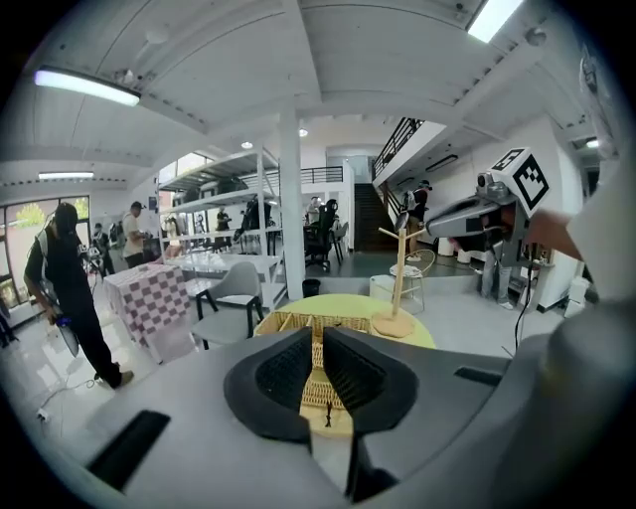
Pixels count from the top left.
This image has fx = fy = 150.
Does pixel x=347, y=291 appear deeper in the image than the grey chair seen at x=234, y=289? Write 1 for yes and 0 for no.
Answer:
1
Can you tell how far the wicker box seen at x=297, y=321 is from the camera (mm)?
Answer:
447 millimeters
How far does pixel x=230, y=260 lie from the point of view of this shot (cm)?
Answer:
184.3 centimeters
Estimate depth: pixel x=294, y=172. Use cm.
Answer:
170.9 centimeters
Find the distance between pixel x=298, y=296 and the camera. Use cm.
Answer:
206.4 centimeters
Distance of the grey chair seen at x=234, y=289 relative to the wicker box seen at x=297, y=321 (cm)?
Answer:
91.0 centimeters
